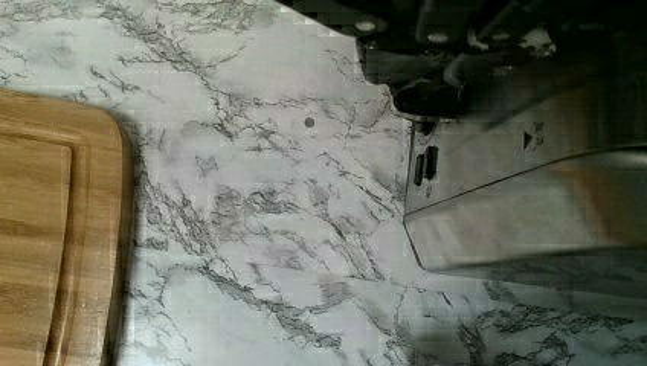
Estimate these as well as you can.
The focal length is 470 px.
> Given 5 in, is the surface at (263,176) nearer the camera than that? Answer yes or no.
No
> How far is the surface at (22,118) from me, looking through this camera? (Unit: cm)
24.2 cm
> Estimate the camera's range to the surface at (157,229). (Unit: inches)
10.1 in
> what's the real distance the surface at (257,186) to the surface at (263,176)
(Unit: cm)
0.7 cm
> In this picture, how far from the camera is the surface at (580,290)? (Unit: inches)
11.1 in
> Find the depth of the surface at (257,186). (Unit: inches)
10.6 in
